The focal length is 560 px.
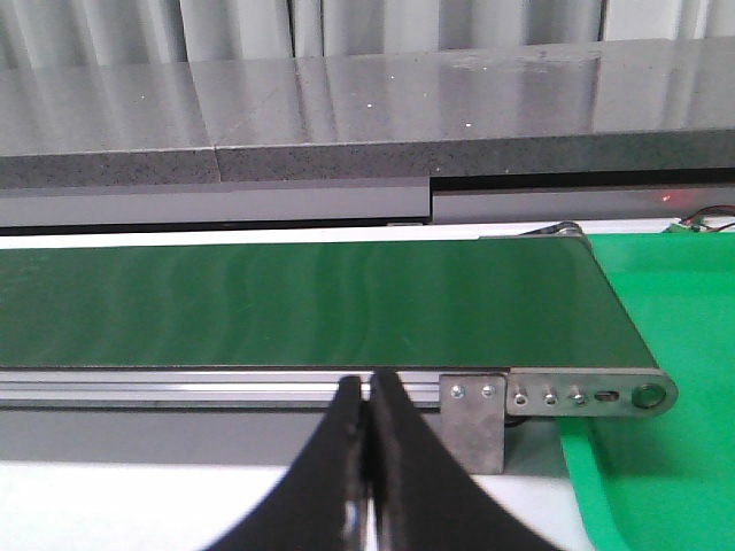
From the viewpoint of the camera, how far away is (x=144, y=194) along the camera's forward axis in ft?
2.001

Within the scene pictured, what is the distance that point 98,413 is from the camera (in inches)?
14.96

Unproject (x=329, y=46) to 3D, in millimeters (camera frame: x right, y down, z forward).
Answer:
(-80, -407, 1057)

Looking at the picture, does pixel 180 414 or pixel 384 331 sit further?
pixel 180 414

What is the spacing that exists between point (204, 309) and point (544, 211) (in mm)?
374

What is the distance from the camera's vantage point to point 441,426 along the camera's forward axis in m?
0.303

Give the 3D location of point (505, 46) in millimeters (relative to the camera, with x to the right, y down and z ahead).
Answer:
(245, -398, 1036)

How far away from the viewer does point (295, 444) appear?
1.130ft

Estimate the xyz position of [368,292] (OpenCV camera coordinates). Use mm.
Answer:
(-3, 18, 358)

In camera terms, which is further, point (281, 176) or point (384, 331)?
point (281, 176)

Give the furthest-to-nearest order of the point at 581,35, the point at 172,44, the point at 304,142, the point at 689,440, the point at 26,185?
the point at 172,44
the point at 581,35
the point at 26,185
the point at 304,142
the point at 689,440

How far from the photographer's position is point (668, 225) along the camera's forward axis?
549 mm

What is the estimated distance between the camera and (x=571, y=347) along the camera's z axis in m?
0.294

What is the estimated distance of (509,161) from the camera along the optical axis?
551 millimetres

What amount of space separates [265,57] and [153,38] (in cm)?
23.5

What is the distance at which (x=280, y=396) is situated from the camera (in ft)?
0.993

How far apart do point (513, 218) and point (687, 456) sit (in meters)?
0.320

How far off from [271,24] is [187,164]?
608 millimetres

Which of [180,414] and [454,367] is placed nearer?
[454,367]

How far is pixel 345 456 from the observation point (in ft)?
0.271

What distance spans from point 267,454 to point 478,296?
0.159 metres

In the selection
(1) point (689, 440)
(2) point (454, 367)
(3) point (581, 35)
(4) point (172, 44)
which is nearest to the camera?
(2) point (454, 367)

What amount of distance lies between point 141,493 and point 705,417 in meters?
0.329
